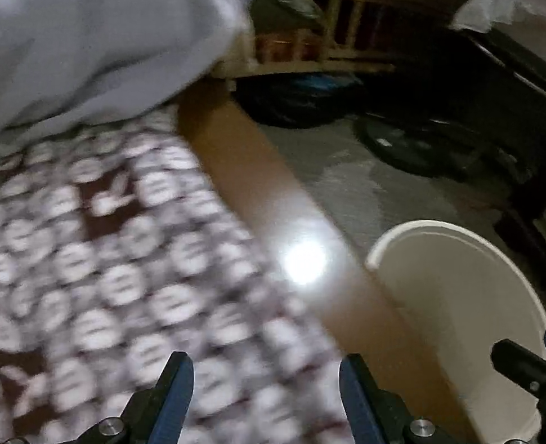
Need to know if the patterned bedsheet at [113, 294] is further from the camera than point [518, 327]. no
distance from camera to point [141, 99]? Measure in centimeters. Somewhere near 26cm.
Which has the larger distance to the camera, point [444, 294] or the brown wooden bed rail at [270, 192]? I'd go with point [444, 294].
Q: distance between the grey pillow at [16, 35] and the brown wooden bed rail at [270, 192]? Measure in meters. That's roughly 0.23m.
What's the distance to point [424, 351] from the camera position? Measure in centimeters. I'd estimate 18cm.
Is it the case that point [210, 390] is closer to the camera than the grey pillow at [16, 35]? yes
